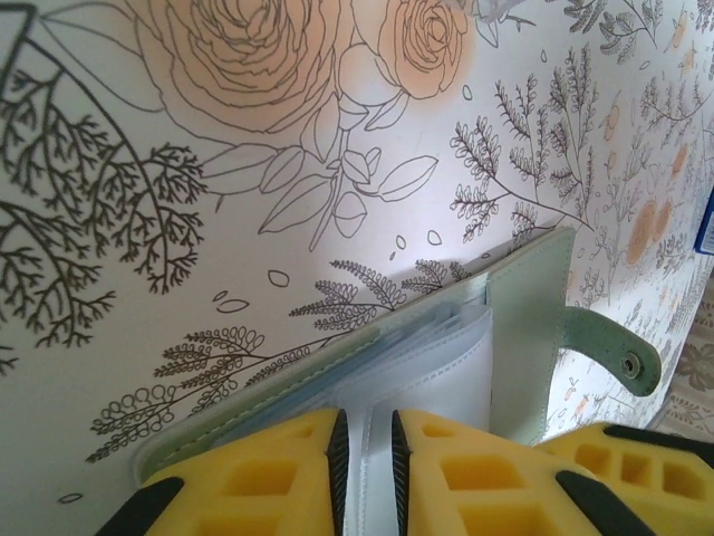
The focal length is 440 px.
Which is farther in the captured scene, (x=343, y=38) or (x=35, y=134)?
(x=343, y=38)

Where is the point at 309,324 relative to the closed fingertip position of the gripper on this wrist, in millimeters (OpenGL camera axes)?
(-13, 22, 0)

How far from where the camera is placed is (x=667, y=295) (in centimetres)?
36.5

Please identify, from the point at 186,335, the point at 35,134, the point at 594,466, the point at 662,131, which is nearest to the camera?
the point at 35,134

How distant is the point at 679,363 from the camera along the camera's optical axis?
1.925ft

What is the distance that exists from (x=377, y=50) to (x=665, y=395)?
664 millimetres

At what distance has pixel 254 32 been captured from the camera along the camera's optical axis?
0.068m

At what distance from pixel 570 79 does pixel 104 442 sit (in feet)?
0.522

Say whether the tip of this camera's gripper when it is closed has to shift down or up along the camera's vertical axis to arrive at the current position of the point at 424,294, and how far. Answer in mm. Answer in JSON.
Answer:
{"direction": "up", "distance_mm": 27}

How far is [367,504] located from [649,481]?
8.6 cm

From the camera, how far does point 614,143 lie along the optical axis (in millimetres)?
183

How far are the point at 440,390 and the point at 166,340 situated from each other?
0.076m

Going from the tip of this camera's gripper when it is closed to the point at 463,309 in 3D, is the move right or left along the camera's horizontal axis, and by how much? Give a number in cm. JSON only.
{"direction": "right", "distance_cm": 2.8}

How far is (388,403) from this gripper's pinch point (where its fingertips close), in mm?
16

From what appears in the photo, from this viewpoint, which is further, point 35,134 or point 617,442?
point 617,442

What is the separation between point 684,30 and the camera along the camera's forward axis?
7.88 inches

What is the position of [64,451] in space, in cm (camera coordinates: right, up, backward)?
(-4.6, -2.8, -6.7)

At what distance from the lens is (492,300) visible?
137 mm

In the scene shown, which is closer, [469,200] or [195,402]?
[195,402]

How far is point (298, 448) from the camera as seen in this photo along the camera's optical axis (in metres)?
0.073

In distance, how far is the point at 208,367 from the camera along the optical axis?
80 mm

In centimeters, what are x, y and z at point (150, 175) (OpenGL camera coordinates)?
(-3.1, 1.4, -6.3)

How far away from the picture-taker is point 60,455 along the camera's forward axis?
66 mm

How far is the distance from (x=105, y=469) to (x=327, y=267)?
53mm

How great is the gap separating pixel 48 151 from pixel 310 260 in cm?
4.7

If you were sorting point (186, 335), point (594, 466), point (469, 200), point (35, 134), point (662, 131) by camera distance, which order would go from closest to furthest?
point (35, 134) → point (186, 335) → point (469, 200) → point (594, 466) → point (662, 131)

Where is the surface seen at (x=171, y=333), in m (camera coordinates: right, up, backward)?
(-0.032, -0.011, -0.073)
